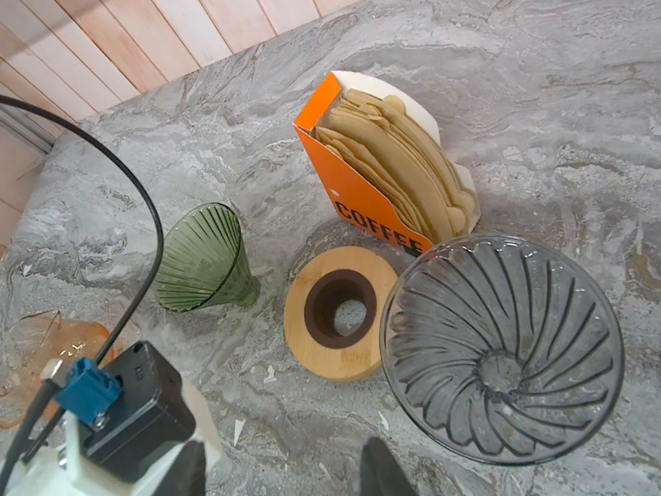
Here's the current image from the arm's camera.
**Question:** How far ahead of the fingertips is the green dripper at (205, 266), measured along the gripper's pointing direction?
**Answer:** Roughly 276mm ahead of the tips.

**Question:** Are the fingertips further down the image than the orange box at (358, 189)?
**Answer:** Yes.

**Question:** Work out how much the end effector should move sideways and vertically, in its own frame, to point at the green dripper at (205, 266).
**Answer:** You'd move 69mm left and 124mm down.

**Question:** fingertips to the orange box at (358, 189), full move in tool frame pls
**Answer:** The gripper should go 59mm right, 28mm down and 219mm forward.

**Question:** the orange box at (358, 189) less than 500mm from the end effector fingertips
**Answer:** yes

